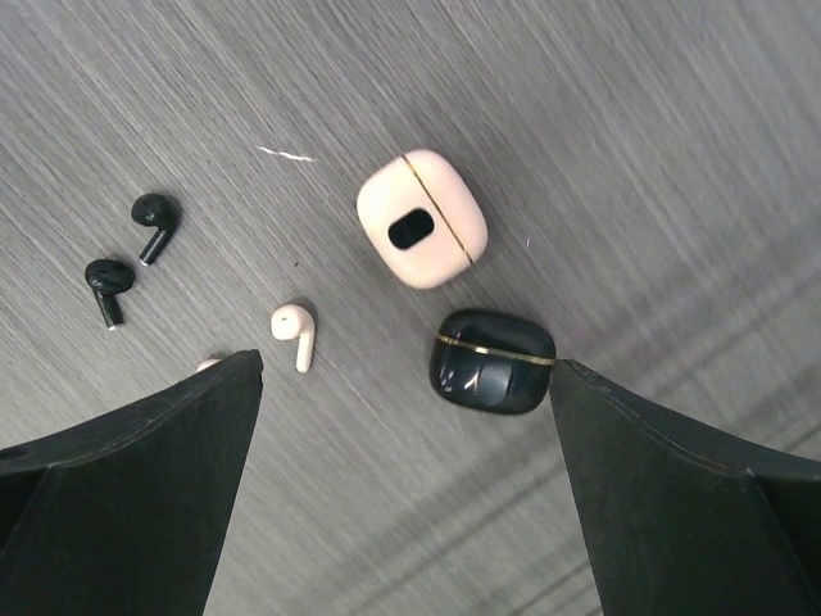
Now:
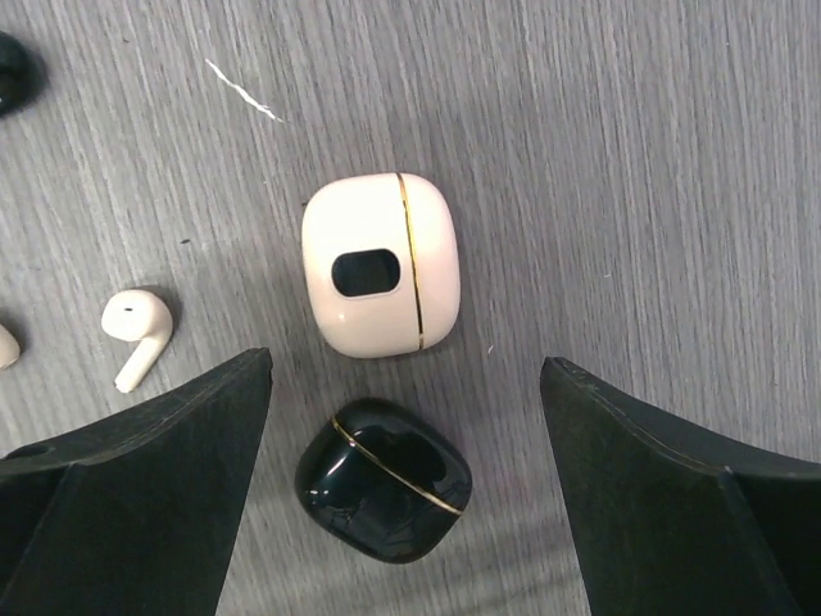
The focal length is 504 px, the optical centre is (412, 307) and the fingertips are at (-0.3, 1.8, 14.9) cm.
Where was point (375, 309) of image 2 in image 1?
[428, 250]
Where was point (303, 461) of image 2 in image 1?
[431, 372]
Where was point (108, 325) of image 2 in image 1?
[276, 334]
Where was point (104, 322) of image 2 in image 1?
[274, 334]
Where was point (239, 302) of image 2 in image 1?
[345, 286]
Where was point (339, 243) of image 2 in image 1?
[385, 219]
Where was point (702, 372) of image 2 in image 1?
[713, 183]
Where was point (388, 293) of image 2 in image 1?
[431, 235]
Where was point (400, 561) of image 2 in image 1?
[528, 410]
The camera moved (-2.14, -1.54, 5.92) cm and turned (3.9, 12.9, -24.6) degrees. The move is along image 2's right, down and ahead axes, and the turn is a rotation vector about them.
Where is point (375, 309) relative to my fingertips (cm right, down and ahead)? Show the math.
Match in image 1: (428, 250)
Lens distortion: small
Without the rotation = (428, 250) rotated by (-3.9, -12.9, 24.6) degrees = (332, 271)
Shift in x = 332 - 375 = -43 px
Pixels from centre = 332 - 412 = -80 px
Depth = (focal length * move right - pixels from centre * move ahead) / shift = (504 * (-2.14) - (-80) * 5.92) / (-43) = (-1078.56 - (-473.6)) / (-43) = -604.96 / (-43) = 14.1 cm
Right of the camera = (x - centre x) * depth / focal length = (375 - 412) * 14.1 / 504 = -1.0 cm
Down from the camera = (y - centre y) * depth / focal length = (309 - 307) * 14.1 / 504 = 0.1 cm
Offset = (right, down, depth) - fingertips = (-1.0, 0.1, 14.1) - (-0.3, 1.8, 14.9) = (-0.7, -1.7, -0.8) cm
Between the fingers? maybe
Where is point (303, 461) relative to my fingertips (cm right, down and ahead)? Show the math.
Match in image 1: (431, 372)
Lens distortion: small
Without the rotation = (431, 372) rotated by (-3.9, -12.9, 24.6) degrees = (282, 386)
Shift in y = 386 - 461 = -75 px
Pixels from centre = 386 - 307 = 79 px
Depth = (focal length * move down - pixels from centre * move ahead) / shift = (504 * (-1.54) - 79 * 5.92) / (-75) = (-776.16 - 467.68) / (-75) = -1243.84 / (-75) = 16.6 cm
Right of the camera = (x - centre x) * depth / focal length = (303 - 412) * 16.6 / 504 = -3.6 cm
Down from the camera = (y - centre y) * depth / focal length = (461 - 307) * 16.6 / 504 = 5.1 cm
Offset = (right, down, depth) - fingertips = (-3.6, 5.1, 16.6) - (-0.3, 1.8, 14.9) = (-3.3, 3.3, 1.7) cm
Between the fingers? no
